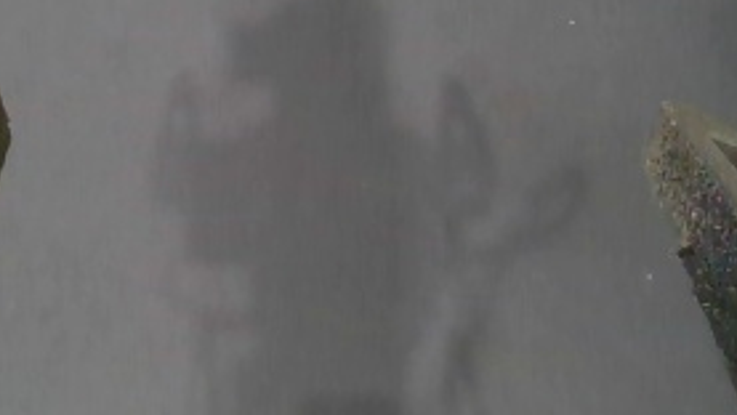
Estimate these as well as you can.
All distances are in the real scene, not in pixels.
Between point x=262, y=150 and point x=315, y=14, the distance is 0.056 metres.
The real-world distance between point x=344, y=49 and point x=232, y=341 is approximately 0.128 metres.
Point x=344, y=62 lies at a distance from point x=317, y=49 of about 0.011 metres.
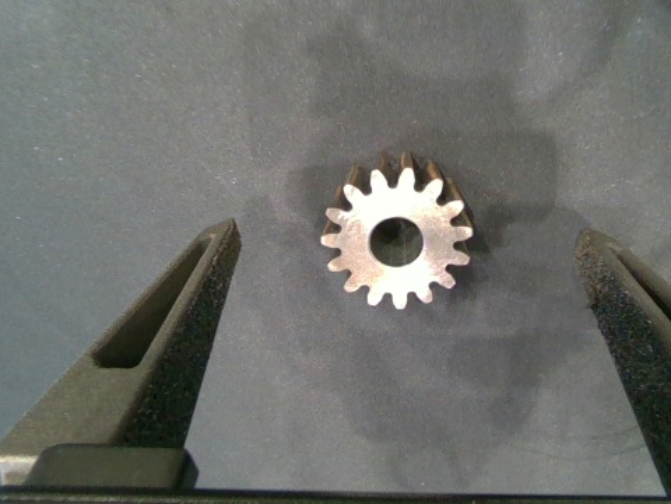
Between point x=56, y=178 and the small silvery toothed gear at x=399, y=240, the distance is 0.115 metres.
The real-world distance between point x=162, y=256 and the dark mat at x=88, y=114 is approximately 0.050 metres.
Point x=338, y=178 lies at a distance from point x=505, y=34 of about 0.063 metres.
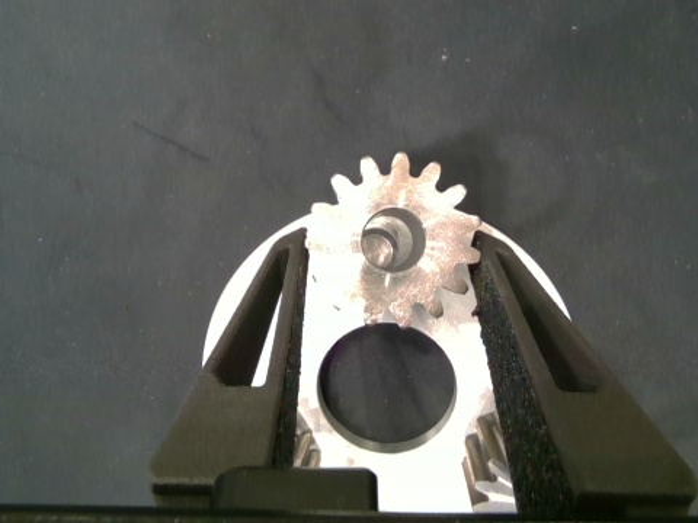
Between point x=143, y=282 and point x=268, y=385, the distance is 0.124 metres.
The real-world distance between the pin at x=390, y=238 and point x=226, y=61 is approximately 0.102 metres.
Point x=204, y=102 lies at a distance from point x=468, y=403 of about 0.144 metres.
